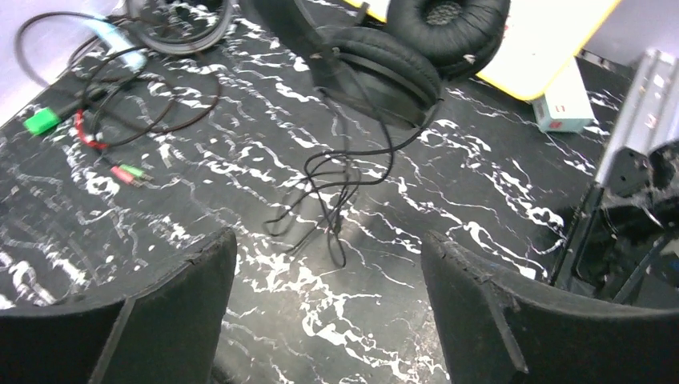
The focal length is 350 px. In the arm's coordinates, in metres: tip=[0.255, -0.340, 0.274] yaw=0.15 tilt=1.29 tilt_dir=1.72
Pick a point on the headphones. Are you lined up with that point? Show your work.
Headphones: pixel (399, 58)
Going straight down, the gripper lands at: (325, 303)
Error right in the image ≈ 0.035 m
Error up in the image ≈ 0.088 m
Image right, in the arm's axes = (cos(yaw), sin(yaw)) = (cos(0.15), sin(0.15)) = (0.989, 0.149)
Image up, in the arm's axes = (-sin(yaw), cos(yaw)) = (-0.149, 0.989)
Move = error right * image right + error up * image up = 0.035 * (0.989, 0.149) + 0.088 * (-0.149, 0.989) = (0.022, 0.092) m
New position = tip + move = (0.255, -0.340) + (0.022, 0.092) = (0.277, -0.248) m
Length of the move = sqrt(0.022^2 + 0.092^2) = 0.095 m
Lined up (within 0.02 m)? 0.095 >= 0.02, so no
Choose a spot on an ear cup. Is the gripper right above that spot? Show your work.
Ear cup: pixel (363, 42)
Going straight down, the gripper lands at: (325, 303)
Error right in the image ≈ 0.016 m
Error up in the image ≈ 0.096 m
Image right, in the arm's axes = (cos(yaw), sin(yaw)) = (cos(0.15), sin(0.15)) = (0.989, 0.149)
Image up, in the arm's axes = (-sin(yaw), cos(yaw)) = (-0.149, 0.989)
Move = error right * image right + error up * image up = 0.016 * (0.989, 0.149) + 0.096 * (-0.149, 0.989) = (0.002, 0.097) m
New position = tip + move = (0.255, -0.340) + (0.002, 0.097) = (0.257, -0.243) m
Length of the move = sqrt(0.002^2 + 0.097^2) = 0.097 m
Lined up (within 0.02 m)? 0.097 >= 0.02, so no
